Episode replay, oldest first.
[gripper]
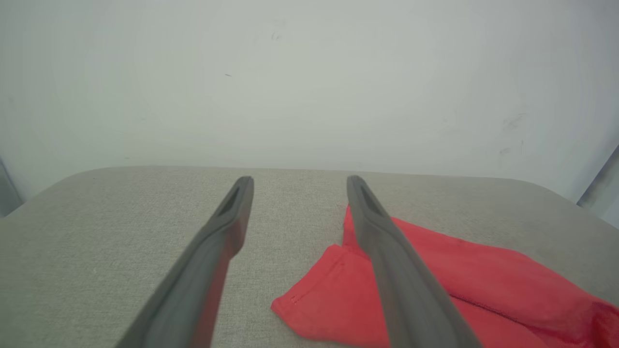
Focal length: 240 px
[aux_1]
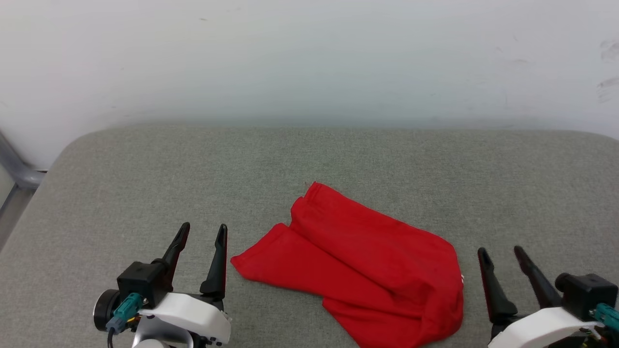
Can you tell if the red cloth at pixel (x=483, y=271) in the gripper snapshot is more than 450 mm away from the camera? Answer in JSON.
{"estimate": false}
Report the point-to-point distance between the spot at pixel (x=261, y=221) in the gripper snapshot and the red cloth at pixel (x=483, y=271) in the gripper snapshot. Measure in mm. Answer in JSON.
{"estimate_mm": 276}
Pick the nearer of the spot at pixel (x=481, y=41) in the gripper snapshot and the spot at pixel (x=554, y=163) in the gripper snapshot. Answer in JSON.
{"estimate": "spot at pixel (x=481, y=41) in the gripper snapshot"}
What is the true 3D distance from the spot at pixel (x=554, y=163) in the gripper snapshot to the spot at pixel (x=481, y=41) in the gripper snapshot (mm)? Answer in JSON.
{"estimate_mm": 581}
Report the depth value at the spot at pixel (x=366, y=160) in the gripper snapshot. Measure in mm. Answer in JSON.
{"estimate_mm": 701}
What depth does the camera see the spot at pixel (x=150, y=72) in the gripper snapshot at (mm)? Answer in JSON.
{"estimate_mm": 527}
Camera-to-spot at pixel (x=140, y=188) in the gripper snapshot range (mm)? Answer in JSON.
{"estimate_mm": 385}
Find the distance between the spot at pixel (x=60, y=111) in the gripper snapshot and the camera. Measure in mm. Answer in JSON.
{"estimate_mm": 537}
